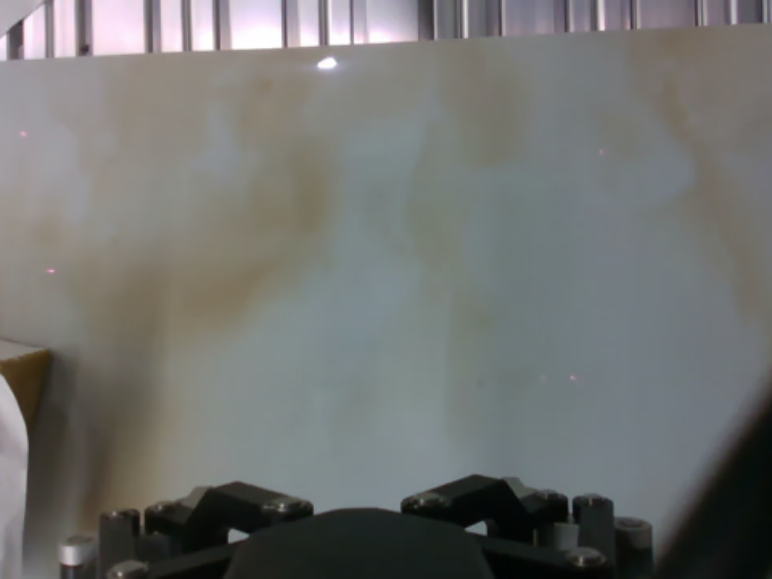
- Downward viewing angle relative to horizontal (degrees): 88 degrees
